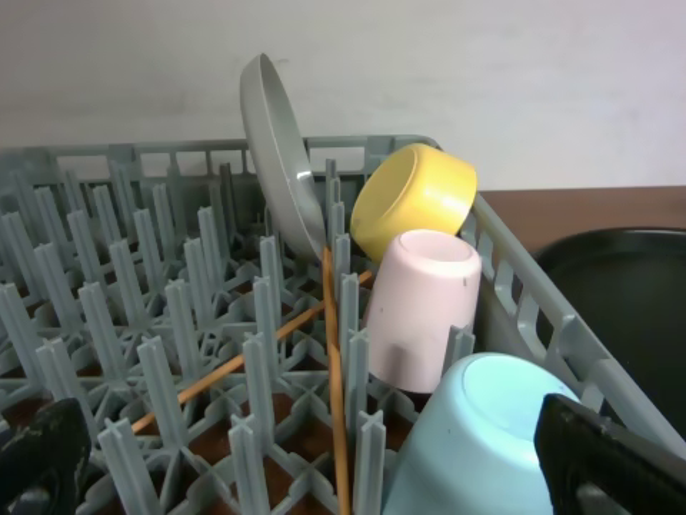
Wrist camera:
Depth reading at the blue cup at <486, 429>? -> about 17.0 cm
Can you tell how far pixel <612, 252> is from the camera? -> about 47.8 cm
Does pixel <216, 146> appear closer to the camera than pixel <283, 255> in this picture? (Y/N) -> N
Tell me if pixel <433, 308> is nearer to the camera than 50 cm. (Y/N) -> Y
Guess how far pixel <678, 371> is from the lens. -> about 33.8 cm
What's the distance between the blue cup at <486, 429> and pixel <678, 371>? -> about 25.0 cm
